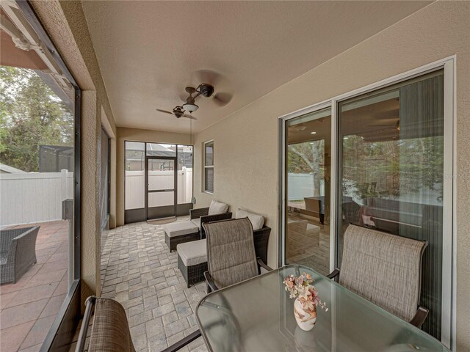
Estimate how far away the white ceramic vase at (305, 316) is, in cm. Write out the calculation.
Endpoints: (304, 300), (304, 331)
Physical size ~ 17.9 cm
Size in pixels = 331 - 300 = 31 px
Focal length ~ 180 px
Depth = focal length * physical size / size in pixels = 180 * 17.9 / 31 = 103.9 cm
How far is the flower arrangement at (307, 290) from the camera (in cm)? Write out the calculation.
Endpoints: (304, 272), (325, 311)
Physical size ~ 26.1 cm
Size in pixels = sqrt((325 - 304)**2 + (311 - 272)**2) = 44 px
Depth = focal length * physical size / size in pixels = 180 * 26.1 / 44 = 106.8 cm
